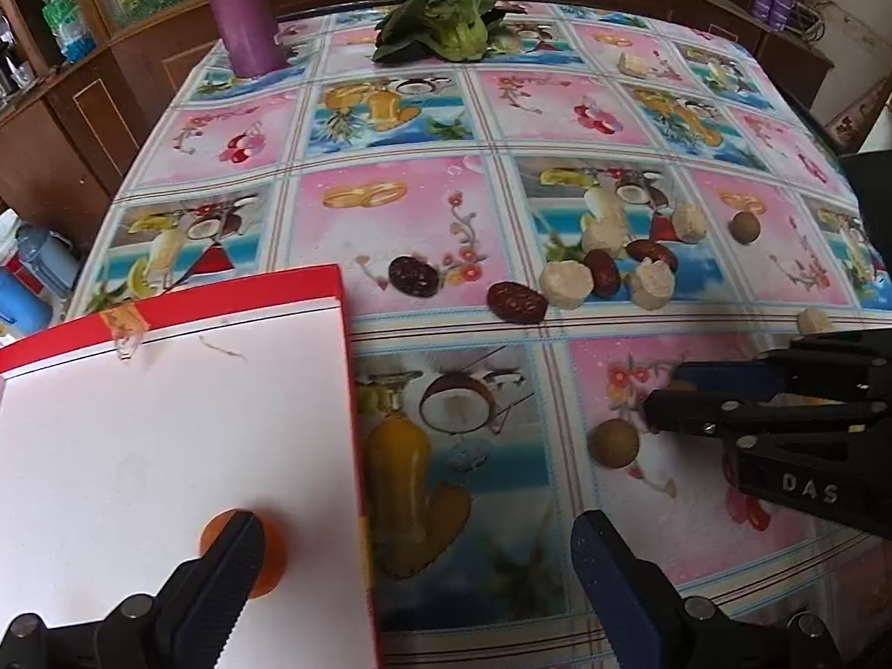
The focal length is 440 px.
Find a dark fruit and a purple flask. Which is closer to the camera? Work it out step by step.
Dark fruit: pixel (411, 275), depth ≈ 21.3 cm
Purple flask: pixel (251, 51), depth ≈ 33.0 cm
Compare the depths: 21.3 < 33.0
Closer: dark fruit
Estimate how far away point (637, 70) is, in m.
0.316
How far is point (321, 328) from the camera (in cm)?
20.9
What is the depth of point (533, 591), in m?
0.163
